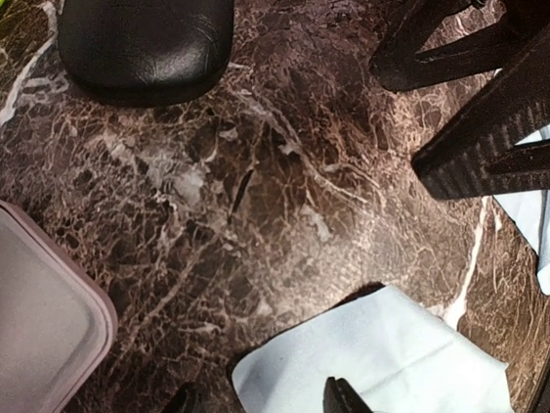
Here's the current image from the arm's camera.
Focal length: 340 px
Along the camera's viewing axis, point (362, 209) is 5.2 inches out.
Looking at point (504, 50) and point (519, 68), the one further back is point (504, 50).
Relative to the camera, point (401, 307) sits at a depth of 5.0 inches.
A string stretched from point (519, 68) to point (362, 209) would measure 3.5 inches.
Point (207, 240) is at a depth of 4.6 inches.
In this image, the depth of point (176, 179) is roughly 4.6 inches.
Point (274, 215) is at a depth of 4.8 inches.
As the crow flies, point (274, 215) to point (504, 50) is 4.2 inches.
